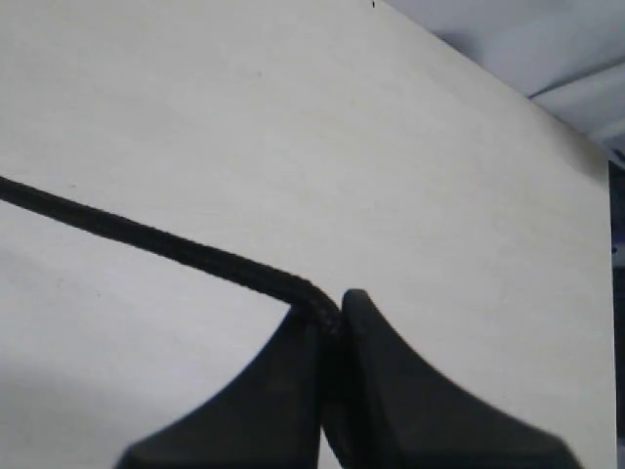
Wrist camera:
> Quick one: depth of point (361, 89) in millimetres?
493 millimetres
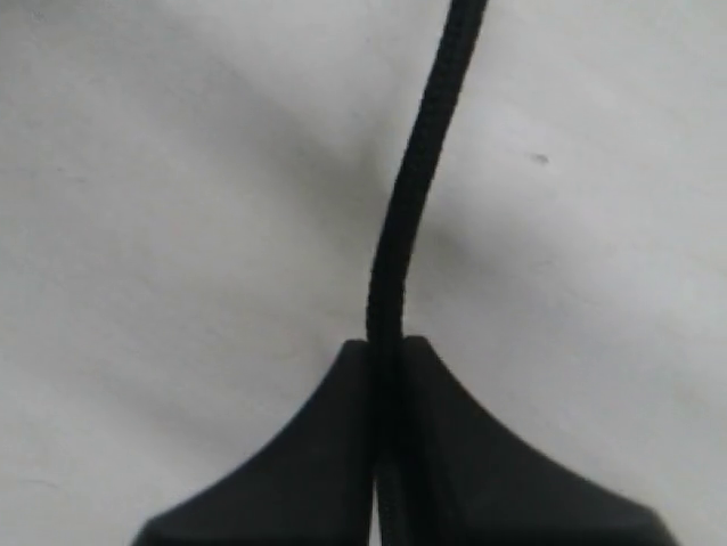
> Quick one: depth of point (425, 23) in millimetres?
125 millimetres
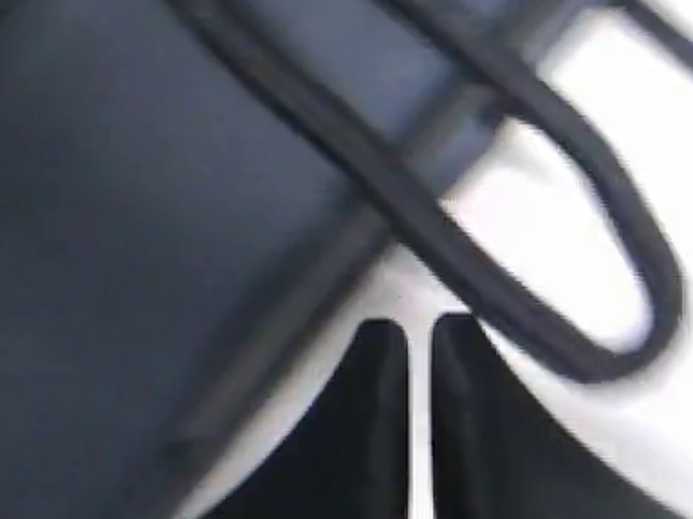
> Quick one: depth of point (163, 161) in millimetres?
159 millimetres
